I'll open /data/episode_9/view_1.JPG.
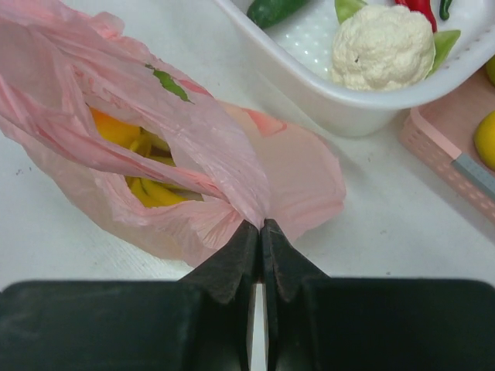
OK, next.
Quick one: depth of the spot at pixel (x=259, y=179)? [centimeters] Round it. Around 15 cm.
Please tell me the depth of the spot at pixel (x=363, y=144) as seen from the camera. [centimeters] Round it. The depth is 40 cm.
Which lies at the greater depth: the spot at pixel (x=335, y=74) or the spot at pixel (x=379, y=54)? It would be the spot at pixel (x=335, y=74).
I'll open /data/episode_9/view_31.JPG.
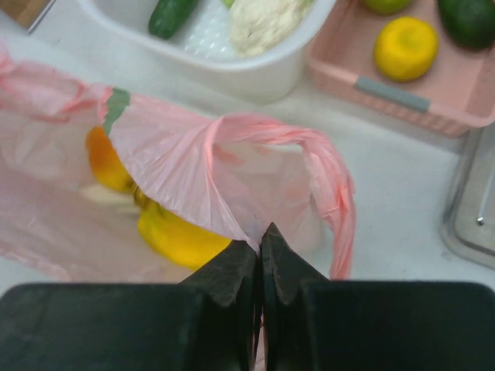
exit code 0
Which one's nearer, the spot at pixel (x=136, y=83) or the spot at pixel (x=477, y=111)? That's the spot at pixel (x=477, y=111).
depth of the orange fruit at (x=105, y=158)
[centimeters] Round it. Maybe 40 cm.
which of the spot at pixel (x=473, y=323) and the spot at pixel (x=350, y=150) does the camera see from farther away the spot at pixel (x=350, y=150)
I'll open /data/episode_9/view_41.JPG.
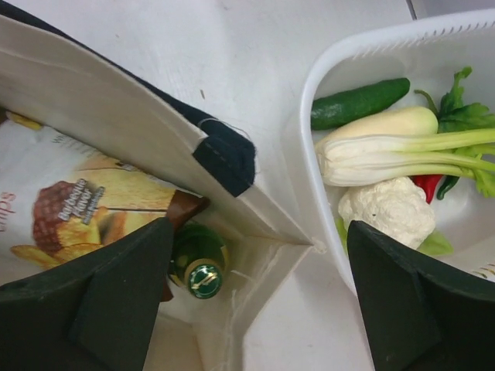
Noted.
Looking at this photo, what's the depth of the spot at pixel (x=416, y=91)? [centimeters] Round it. It's 49 cm away.
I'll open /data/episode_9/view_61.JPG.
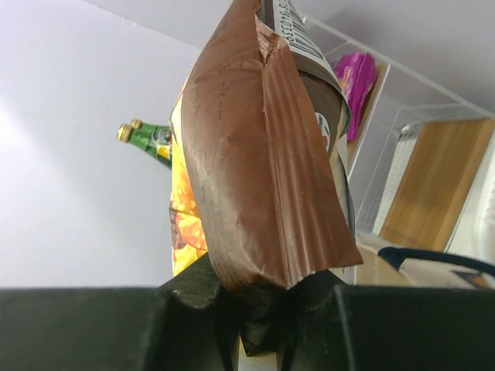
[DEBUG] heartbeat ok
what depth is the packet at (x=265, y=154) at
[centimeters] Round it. 9 cm.
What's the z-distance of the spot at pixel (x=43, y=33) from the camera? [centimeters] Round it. Roughly 71 cm from the viewpoint.
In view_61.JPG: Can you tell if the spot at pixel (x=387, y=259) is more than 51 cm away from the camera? no
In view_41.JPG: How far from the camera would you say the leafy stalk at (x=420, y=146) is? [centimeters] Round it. Roughly 39 cm.
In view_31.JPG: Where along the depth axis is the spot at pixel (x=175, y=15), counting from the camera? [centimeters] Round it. Approximately 47 cm.
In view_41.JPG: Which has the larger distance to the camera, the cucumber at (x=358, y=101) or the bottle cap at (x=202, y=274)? My answer is the cucumber.
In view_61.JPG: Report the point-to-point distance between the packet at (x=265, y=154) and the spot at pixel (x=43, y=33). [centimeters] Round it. That's roughly 81 cm.
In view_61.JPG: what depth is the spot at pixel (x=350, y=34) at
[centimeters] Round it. That's 54 cm.
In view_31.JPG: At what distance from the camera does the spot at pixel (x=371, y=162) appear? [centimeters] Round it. Its depth is about 42 cm.
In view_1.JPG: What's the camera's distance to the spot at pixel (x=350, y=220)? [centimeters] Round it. Maybe 38 cm.
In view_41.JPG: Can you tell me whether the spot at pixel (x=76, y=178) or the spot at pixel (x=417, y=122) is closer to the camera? The closer one is the spot at pixel (x=76, y=178).
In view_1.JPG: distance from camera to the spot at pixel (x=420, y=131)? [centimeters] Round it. Estimated at 33 cm.
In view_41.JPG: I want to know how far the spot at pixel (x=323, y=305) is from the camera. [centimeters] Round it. 45 cm from the camera.
